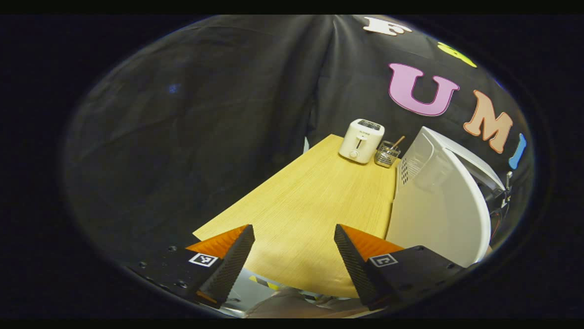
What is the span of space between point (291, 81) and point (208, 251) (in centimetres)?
64.9

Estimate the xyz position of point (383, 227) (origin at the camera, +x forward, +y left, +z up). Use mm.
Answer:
(311, -223, -173)

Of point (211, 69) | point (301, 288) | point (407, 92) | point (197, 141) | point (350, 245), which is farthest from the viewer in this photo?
point (407, 92)

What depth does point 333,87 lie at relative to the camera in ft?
2.086

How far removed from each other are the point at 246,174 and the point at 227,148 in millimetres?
172

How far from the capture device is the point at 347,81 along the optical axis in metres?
0.593

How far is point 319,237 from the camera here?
28.3cm

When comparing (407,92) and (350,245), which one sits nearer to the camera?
(350,245)

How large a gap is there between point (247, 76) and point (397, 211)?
59.0cm

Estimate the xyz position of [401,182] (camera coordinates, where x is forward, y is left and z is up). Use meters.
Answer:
(0.397, -0.337, -0.062)

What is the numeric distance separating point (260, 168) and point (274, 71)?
0.444 meters

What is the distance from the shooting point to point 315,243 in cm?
27.1

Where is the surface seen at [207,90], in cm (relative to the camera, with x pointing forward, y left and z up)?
(33.0, 22.1, 22.0)

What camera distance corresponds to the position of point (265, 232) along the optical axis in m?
0.283

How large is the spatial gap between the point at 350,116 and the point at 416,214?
589 millimetres

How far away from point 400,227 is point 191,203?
0.612 m

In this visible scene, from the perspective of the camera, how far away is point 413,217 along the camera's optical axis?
0.221 m

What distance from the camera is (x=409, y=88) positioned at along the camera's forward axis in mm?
436

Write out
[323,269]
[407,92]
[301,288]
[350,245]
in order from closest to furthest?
[350,245] < [301,288] < [323,269] < [407,92]

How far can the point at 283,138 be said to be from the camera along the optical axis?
725 mm

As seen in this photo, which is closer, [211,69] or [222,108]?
[211,69]

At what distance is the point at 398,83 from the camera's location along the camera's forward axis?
1.507ft
